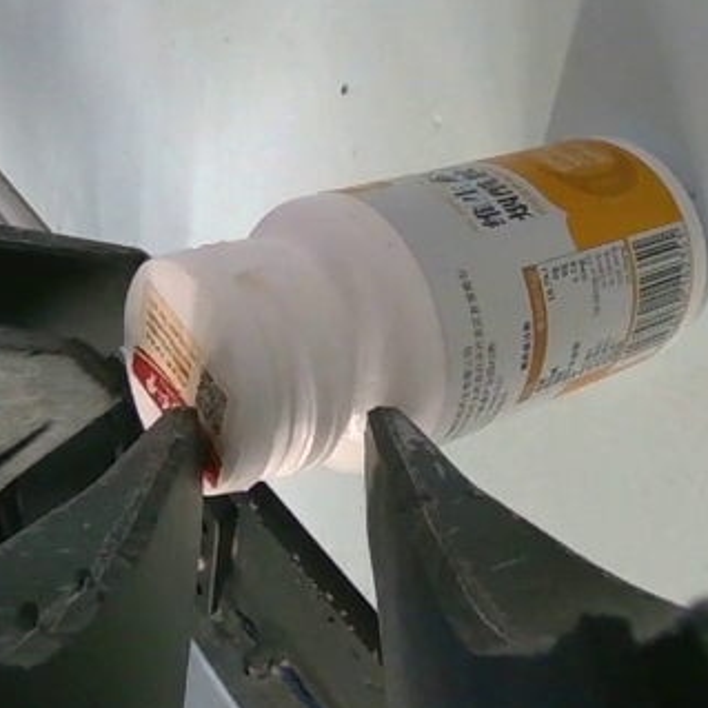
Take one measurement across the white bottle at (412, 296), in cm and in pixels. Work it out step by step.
Real size ≈ 4.5 cm
Edges: (384, 182), (448, 438)
Apparent size = √((448 - 384)² + (438 - 182)²) = 264 px
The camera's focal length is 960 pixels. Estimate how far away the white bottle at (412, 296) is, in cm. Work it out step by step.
Depth = focal length · real size / apparent size = 960 · 4.5 / 264 = 16.4 cm
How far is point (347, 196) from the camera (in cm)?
16.2
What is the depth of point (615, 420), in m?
0.219
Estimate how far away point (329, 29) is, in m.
0.270
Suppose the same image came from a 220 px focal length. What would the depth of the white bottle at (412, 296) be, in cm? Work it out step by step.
Depth = focal length · real size / apparent size = 220 · 4.5 / 264 = 3.8 cm
